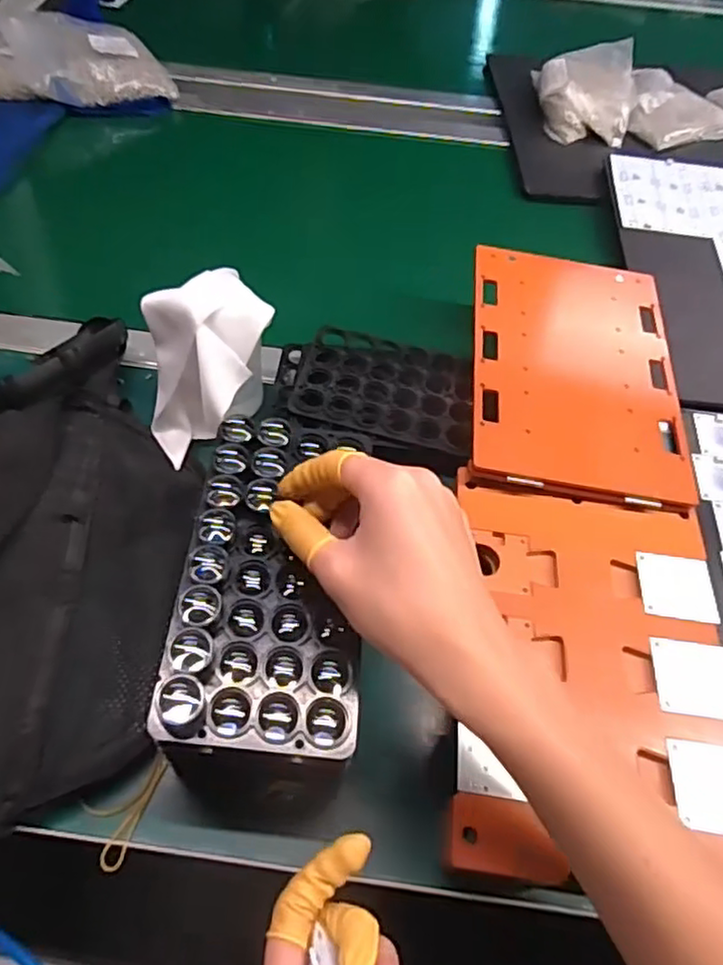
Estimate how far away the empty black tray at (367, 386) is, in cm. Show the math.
Edges: (285, 382), (472, 426)
Real span ≈ 15.7 cm
Apparent span = √((472 - 285)² + (426 - 382)²) = 192 px
Focal length ≈ 650 px
Distance = focal length × real span / apparent span = 650 × 15.7 / 192 = 53.2 cm
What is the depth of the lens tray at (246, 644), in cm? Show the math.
Edges: (321, 426), (228, 821)
Real span ≈ 22.0 cm
Apparent span = √((321 - 228)² + (821 - 426)²) = 406 px
Distance = focal length × real span / apparent span = 650 × 22.0 / 406 = 35.2 cm
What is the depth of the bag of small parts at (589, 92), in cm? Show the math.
Edges: (614, 41), (614, 147)
Real span ≈ 13.7 cm
Apparent span = 147 - 41 = 106 px
Distance = focal length × real span / apparent span = 650 × 13.7 / 106 = 84.0 cm
